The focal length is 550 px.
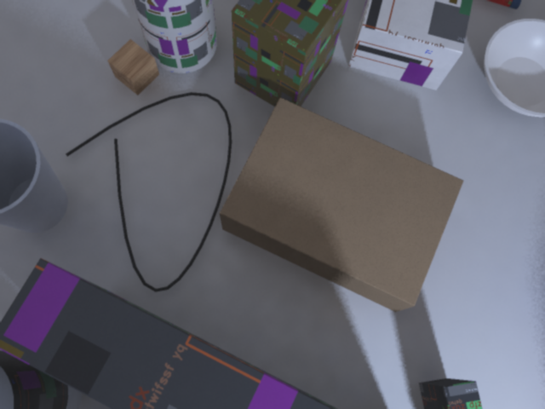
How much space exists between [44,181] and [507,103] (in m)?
0.445

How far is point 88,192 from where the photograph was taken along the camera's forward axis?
0.542 m

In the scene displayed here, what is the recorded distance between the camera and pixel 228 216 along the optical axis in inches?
18.76

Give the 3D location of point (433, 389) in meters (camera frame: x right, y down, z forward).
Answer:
(0.138, 0.159, 0.469)

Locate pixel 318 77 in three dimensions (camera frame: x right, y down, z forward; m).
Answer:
(0.048, -0.133, 0.572)

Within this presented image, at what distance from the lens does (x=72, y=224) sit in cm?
53.3

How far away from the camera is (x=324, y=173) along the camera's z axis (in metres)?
0.491

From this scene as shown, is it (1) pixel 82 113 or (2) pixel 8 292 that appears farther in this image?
(1) pixel 82 113

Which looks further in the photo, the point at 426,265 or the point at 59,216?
the point at 59,216

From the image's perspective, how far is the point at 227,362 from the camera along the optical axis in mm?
335

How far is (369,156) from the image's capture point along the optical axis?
49.8 centimetres

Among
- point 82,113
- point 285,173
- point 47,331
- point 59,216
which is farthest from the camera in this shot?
point 82,113

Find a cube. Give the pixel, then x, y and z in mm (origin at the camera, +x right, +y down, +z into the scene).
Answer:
(134,66), at (-138, -137, 545)

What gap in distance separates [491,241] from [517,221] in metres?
0.036

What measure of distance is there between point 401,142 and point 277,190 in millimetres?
165

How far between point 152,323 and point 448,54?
1.231 feet

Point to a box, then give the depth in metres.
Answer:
(283,45), 0.460 metres

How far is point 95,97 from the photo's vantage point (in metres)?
0.570

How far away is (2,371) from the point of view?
35.1cm
